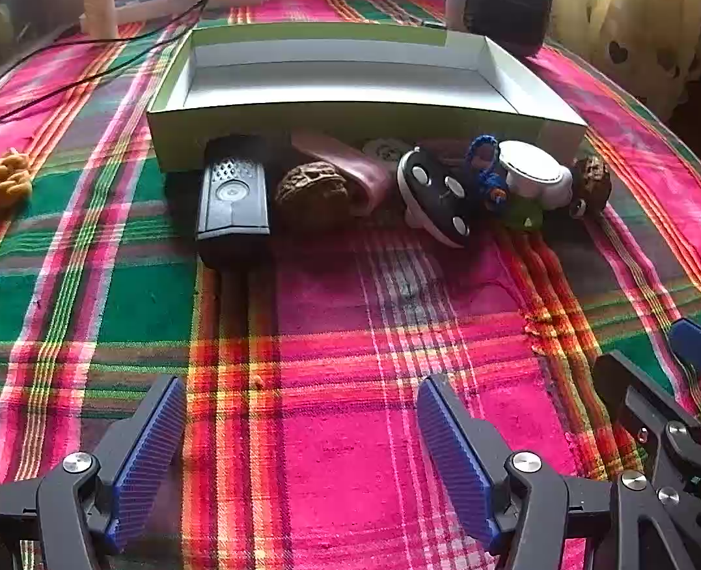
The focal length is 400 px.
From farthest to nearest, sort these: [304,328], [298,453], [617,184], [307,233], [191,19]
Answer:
[191,19]
[617,184]
[307,233]
[304,328]
[298,453]

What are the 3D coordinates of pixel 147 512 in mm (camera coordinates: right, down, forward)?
(-43, 51, 71)

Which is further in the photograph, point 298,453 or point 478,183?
point 478,183

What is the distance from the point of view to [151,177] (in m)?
0.180

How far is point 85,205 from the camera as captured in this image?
16.5cm

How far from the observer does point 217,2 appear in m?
0.396

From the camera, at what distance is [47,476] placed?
57 mm

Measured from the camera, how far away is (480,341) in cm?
14.1

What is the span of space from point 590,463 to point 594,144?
0.804ft

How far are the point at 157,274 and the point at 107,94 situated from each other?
8.03 inches

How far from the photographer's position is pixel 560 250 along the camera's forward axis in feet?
0.579

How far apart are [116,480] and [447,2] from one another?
0.459 meters

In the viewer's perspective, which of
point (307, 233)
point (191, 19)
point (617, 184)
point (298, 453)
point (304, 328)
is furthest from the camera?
point (191, 19)

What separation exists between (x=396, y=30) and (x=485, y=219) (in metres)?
0.191

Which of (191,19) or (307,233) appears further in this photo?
(191,19)

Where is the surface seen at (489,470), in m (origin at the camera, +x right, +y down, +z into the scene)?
(0.030, 0.039, 0.075)

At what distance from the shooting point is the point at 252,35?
10.07 inches

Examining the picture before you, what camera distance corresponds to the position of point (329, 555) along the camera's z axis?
0.092m

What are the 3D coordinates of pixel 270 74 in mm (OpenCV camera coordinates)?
(-55, -153, 259)

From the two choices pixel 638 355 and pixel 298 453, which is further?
pixel 638 355

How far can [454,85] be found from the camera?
277 millimetres

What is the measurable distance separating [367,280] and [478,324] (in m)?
0.045

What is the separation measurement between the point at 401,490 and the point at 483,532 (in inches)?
1.67
